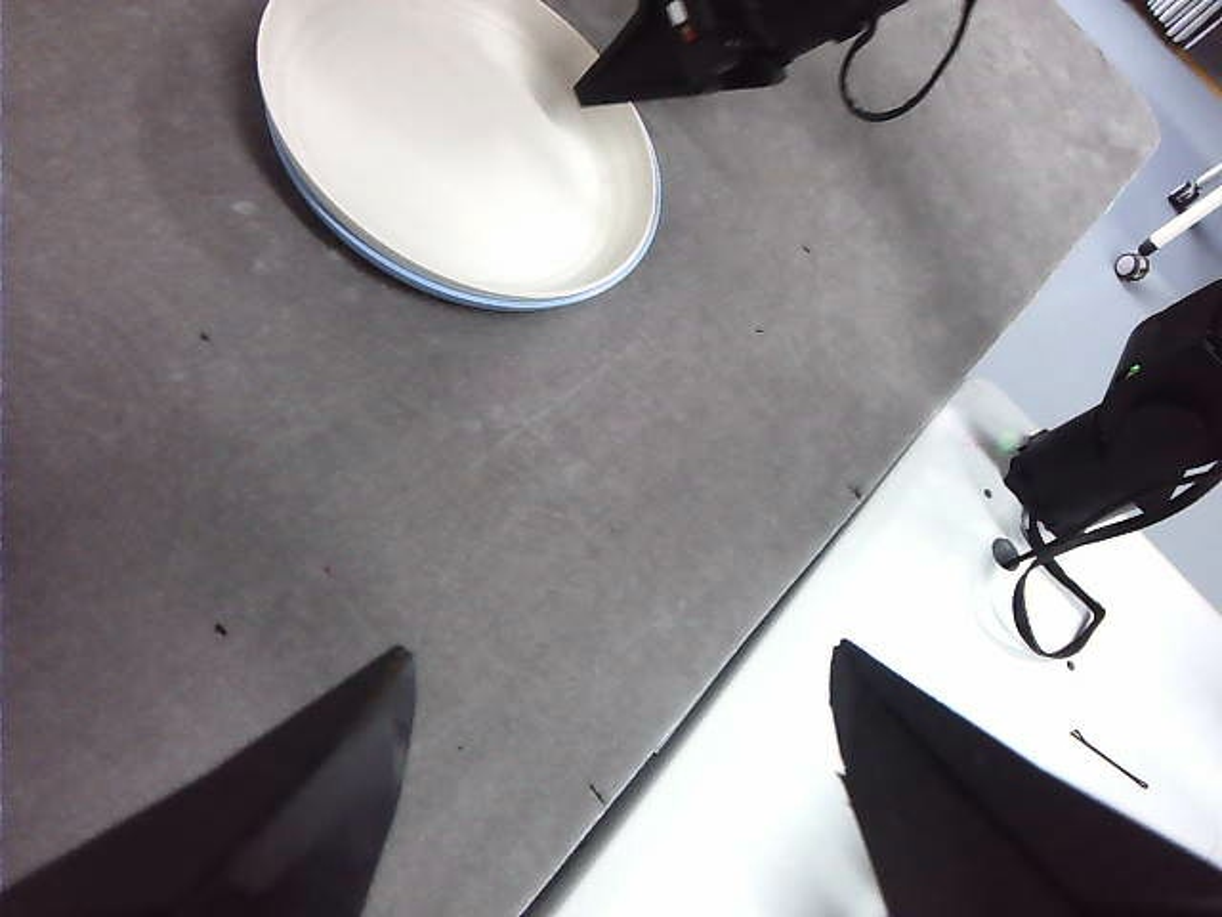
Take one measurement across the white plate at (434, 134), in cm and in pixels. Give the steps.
Actual span ≈ 19.5 cm
Opposite edges: (281, 154), (653, 154)
Apparent span = 653 - 281 = 372 px
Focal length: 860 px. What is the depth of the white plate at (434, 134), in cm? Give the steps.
Distance from the camera = focal length · actual span / apparent span = 860 · 19.5 / 372 = 45.1 cm
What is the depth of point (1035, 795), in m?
0.081
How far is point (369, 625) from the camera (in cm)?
34.1
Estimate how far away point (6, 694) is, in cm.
28.4
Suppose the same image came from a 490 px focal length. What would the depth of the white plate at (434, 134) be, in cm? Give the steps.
Distance from the camera = focal length · actual span / apparent span = 490 · 19.5 / 372 = 25.7 cm
